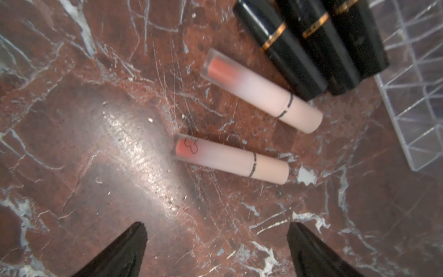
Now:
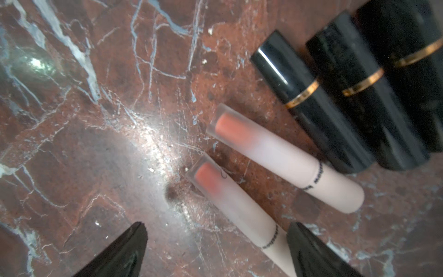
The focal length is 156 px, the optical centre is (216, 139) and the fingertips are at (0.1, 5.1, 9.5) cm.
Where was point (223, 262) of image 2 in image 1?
[219, 198]
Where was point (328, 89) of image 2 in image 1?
[293, 32]
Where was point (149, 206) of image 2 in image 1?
[151, 156]
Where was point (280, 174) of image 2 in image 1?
[261, 107]
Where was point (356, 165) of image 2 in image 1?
[316, 92]
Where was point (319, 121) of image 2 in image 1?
[287, 58]
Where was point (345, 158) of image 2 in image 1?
[307, 88]
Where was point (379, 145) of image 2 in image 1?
[330, 77]
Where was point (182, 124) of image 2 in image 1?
[177, 74]
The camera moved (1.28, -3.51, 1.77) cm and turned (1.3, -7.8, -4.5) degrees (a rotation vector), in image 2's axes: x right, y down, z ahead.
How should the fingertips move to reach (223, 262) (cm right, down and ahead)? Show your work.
Same point in image 1: (219, 198)
Lens distortion: small
Corrected for the turn = (219, 198) rotated by (-1.3, 7.8, 4.5) degrees = (236, 204)
Disparity in y = 204 - 262 = -58 px
Pixels from centre = 204 - 139 = 65 px
Depth = (focal length * move down - pixels from centre * move ahead) / disparity = (156 * (-3.51) - 65 * 1.77) / (-58) = (-547.56 - 115.05) / (-58) = -662.61 / (-58) = 11.4 cm
Right of the camera ~ 0.5 cm
Down from the camera ~ 8.4 cm
From the fingertips = (right, down, depth) - fingertips = (0.5, 8.4, 11.4) - (0.1, 5.1, 9.5) = (0.4, 3.3, 1.9) cm
Between the fingers? no
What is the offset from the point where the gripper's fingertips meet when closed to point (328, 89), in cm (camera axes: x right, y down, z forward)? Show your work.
Same point in image 1: (293, 32)
Lens distortion: small, but non-square pixels can throw off triangulation
Estimated depth ~ 8.3 cm
Right of the camera ~ 6.0 cm
Down from the camera ~ -2.5 cm
From the fingertips = (right, down, depth) - fingertips = (6.0, -2.5, 8.3) - (0.1, 5.1, 9.5) = (5.9, -7.6, -1.2) cm
Between the fingers? no
